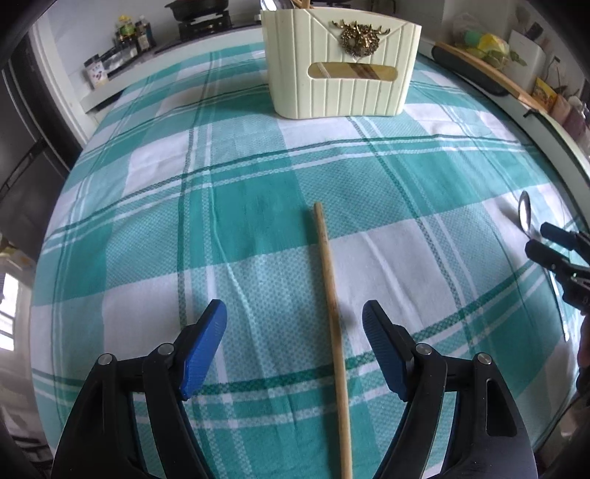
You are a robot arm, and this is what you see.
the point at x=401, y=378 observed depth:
6.4 centimeters
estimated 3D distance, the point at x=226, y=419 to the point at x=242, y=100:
32.8 centimeters
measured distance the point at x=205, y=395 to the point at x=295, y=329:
6.8 centimeters
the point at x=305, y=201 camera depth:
16.5 centimeters
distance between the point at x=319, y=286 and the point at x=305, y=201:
6.5 centimeters
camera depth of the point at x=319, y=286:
13.5 centimeters
